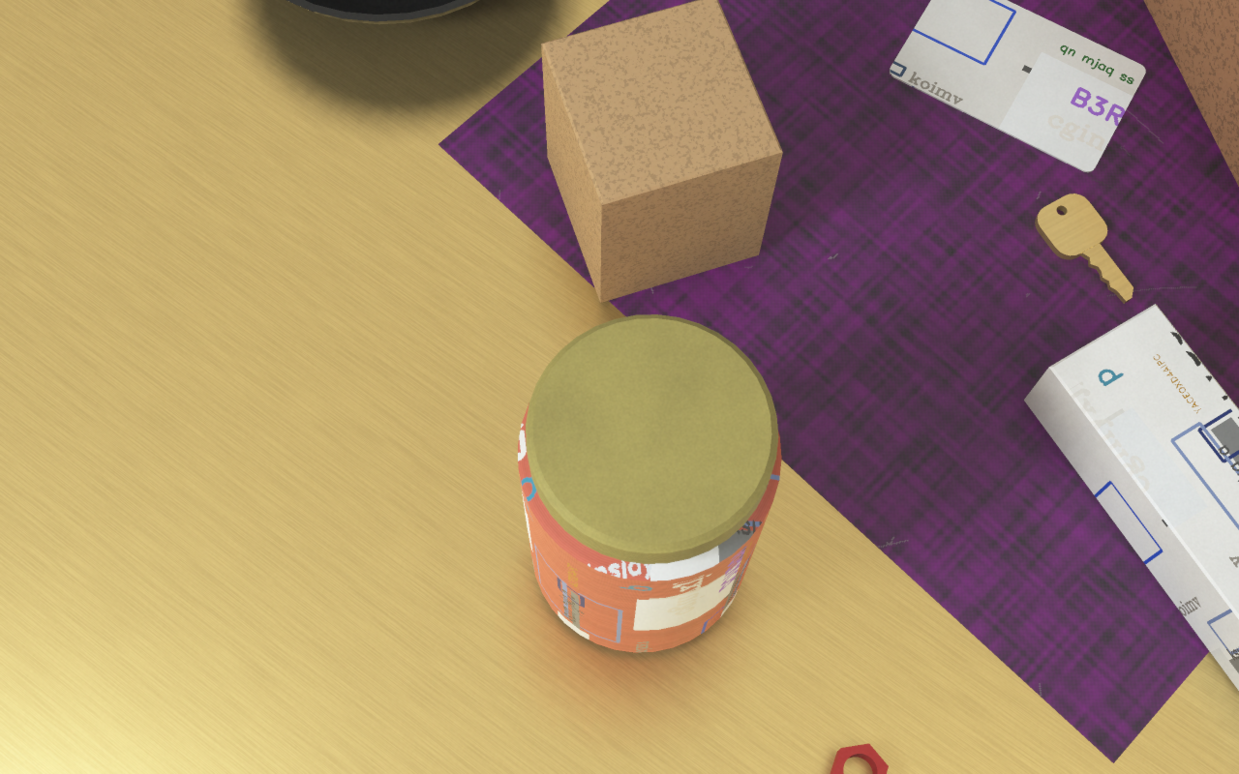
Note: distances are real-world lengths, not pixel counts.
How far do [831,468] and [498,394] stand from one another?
120mm

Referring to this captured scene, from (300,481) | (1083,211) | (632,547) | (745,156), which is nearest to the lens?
(632,547)

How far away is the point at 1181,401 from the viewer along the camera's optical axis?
0.505 metres

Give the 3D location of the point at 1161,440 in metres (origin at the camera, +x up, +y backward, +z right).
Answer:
(-0.018, -0.500, 0.178)

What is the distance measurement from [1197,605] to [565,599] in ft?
0.685

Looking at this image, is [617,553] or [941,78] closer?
[617,553]

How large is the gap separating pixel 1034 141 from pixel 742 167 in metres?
0.149

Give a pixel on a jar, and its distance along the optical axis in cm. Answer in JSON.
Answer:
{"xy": [647, 479], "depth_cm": 39.6}

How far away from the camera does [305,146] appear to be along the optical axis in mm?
572

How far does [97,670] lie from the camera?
501 millimetres

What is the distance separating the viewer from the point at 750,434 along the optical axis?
0.401m

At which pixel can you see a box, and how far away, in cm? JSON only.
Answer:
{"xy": [658, 146], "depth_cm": 48.6}

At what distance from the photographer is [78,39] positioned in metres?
0.587

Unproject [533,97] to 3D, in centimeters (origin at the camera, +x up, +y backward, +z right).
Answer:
(11.0, -58.1, -3.3)

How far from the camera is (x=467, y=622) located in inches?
20.04

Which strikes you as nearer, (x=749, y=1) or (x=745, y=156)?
(x=745, y=156)

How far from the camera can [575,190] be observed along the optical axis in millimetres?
525

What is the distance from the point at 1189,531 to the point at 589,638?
0.644 ft

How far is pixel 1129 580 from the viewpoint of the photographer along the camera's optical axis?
0.517 m
